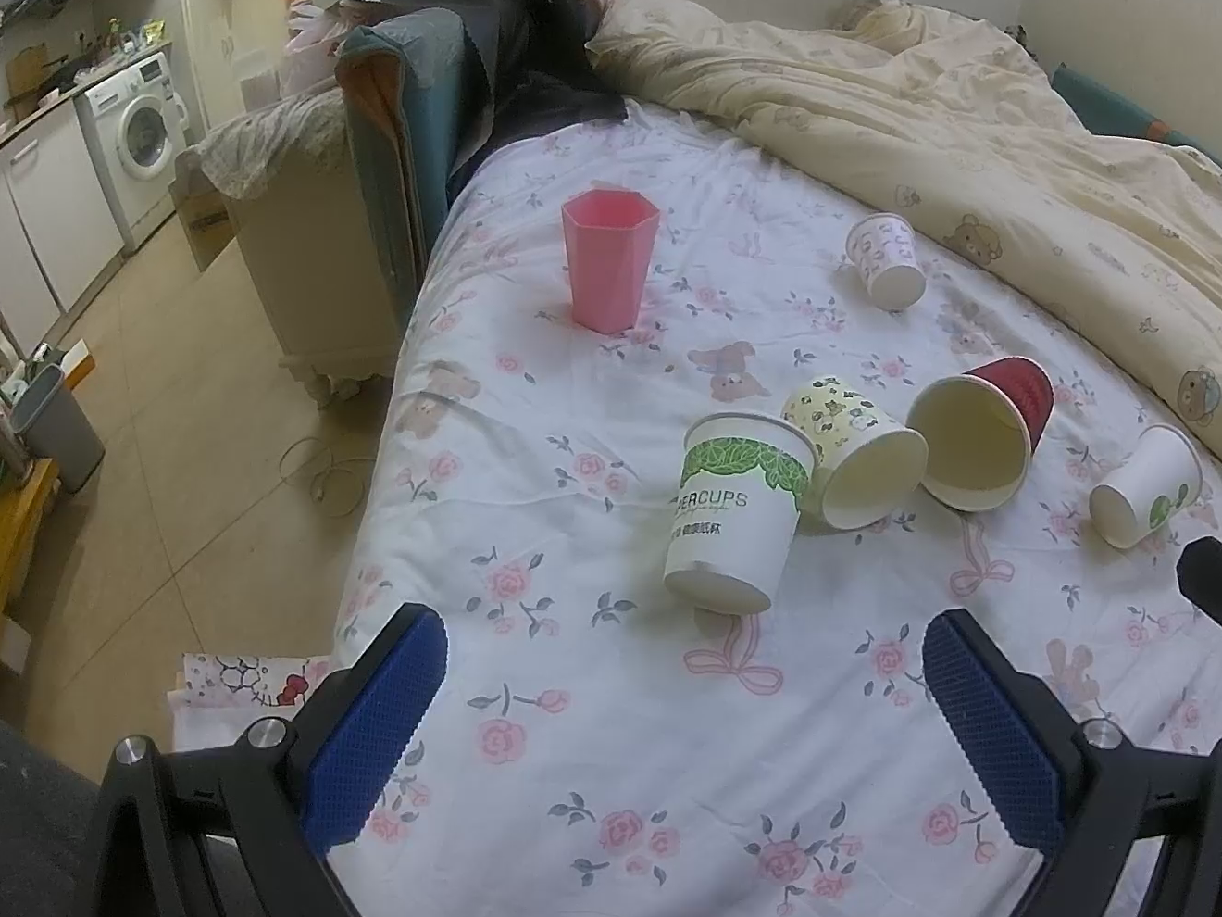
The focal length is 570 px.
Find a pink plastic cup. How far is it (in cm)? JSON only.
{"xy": [608, 260], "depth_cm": 37.2}
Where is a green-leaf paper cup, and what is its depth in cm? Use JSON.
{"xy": [736, 512], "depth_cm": 25.2}
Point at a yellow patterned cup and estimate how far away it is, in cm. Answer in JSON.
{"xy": [856, 450], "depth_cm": 28.0}
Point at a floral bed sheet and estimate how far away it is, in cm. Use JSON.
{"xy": [643, 782], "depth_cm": 21.2}
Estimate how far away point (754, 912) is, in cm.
17.6
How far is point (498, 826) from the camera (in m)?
0.183
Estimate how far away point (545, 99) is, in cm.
80.0
